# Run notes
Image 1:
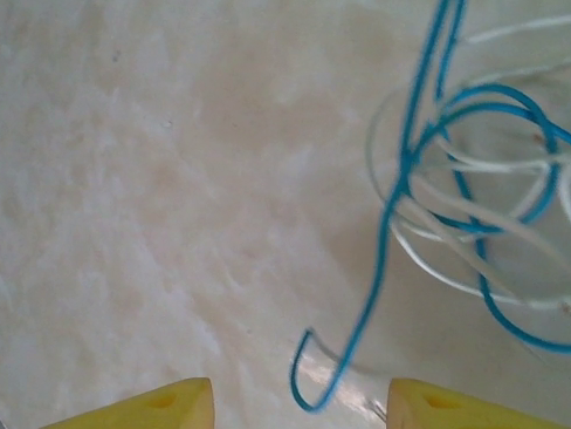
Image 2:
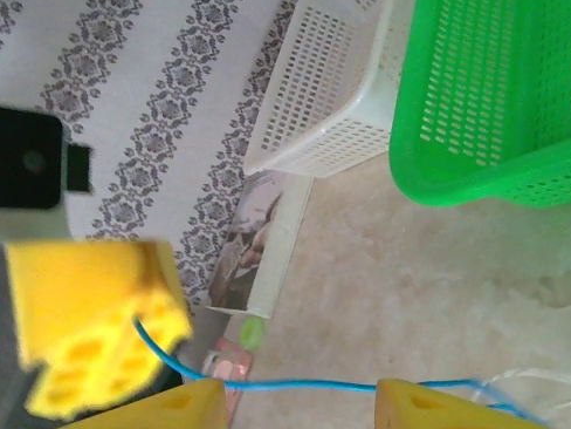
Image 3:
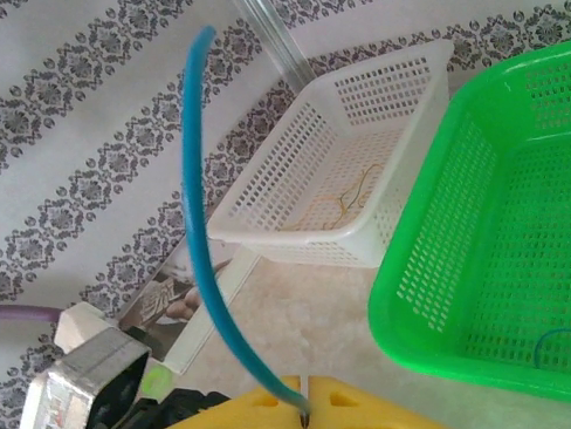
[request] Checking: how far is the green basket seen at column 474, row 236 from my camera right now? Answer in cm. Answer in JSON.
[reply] {"value_cm": 46.5}
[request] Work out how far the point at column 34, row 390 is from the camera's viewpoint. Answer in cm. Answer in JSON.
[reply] {"value_cm": 18.7}
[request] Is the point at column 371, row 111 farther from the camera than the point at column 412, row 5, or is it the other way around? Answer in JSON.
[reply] {"value": "point at column 371, row 111"}
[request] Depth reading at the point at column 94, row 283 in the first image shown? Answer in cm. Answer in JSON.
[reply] {"value_cm": 20.7}
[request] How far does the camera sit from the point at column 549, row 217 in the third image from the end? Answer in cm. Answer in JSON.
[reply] {"value_cm": 10.7}
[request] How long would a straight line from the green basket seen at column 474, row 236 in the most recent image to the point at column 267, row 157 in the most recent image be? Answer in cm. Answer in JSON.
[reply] {"value_cm": 33.4}
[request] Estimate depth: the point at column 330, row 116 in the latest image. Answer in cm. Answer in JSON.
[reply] {"value_cm": 77.1}
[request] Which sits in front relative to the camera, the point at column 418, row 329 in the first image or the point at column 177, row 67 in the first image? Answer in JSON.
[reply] {"value": "point at column 418, row 329 in the first image"}
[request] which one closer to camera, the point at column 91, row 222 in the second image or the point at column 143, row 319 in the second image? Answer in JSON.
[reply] {"value": "point at column 143, row 319 in the second image"}
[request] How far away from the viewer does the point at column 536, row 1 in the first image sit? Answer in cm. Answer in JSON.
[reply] {"value_cm": 11.6}
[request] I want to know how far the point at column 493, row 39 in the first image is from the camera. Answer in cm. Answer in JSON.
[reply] {"value_cm": 12.1}
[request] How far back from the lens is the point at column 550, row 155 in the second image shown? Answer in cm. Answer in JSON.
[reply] {"value_cm": 20.6}
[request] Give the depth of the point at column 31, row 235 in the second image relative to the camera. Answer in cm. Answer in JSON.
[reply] {"value_cm": 18.4}
